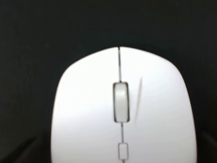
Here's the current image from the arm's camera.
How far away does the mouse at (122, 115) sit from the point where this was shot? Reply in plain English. Its depth is about 9.4 cm.
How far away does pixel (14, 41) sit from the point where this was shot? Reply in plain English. Its depth is about 12.5 cm.
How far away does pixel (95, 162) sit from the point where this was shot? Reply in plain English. Its depth is about 9.3 cm.
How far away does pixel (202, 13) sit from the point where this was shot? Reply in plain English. Its depth is about 11.7 cm.
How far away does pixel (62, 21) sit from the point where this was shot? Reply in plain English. Its depth is about 12.3 cm.
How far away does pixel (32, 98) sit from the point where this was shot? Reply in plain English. Its depth is about 12.6 cm.
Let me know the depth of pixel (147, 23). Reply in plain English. The camera is 12.0 cm from pixel (147, 23).
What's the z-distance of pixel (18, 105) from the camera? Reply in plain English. 12.7 cm, roughly.
